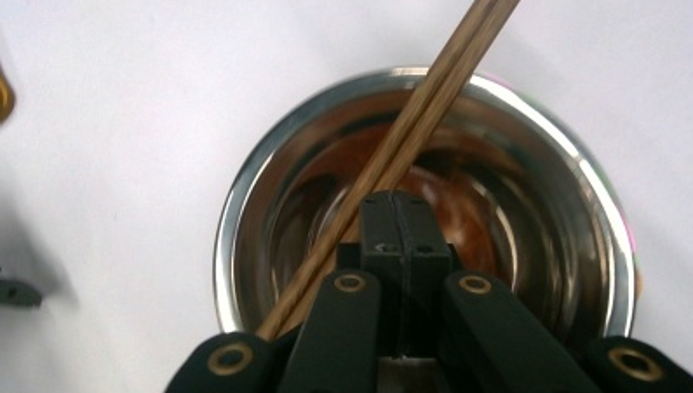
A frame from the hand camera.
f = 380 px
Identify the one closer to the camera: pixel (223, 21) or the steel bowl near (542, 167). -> steel bowl near (542, 167)
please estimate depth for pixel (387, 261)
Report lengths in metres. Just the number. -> 0.077
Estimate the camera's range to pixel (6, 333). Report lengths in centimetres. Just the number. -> 18.3
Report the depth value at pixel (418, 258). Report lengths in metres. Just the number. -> 0.075
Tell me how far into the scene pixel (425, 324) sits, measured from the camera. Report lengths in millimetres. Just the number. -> 78
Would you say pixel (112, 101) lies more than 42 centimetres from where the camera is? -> no
